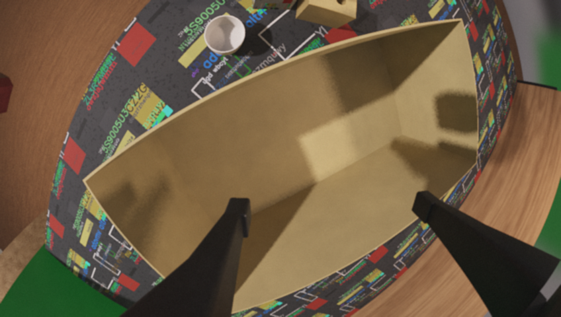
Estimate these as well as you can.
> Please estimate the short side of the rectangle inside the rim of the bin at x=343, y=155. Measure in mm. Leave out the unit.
178
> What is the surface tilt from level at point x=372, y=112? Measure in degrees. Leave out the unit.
0
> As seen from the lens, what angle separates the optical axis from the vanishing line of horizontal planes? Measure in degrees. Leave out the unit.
68
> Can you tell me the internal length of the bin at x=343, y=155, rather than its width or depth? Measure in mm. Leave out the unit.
366
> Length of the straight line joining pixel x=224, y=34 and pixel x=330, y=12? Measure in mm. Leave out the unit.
136
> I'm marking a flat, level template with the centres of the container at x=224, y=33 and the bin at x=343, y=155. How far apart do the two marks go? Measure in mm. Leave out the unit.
164
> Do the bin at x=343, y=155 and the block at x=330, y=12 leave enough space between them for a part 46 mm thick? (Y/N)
N.
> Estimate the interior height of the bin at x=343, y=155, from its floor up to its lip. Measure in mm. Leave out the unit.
161
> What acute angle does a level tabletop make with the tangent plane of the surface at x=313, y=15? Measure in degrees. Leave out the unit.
90
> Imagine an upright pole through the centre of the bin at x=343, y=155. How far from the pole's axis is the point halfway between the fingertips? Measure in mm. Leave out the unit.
39
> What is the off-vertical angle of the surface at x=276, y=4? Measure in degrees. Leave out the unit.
0
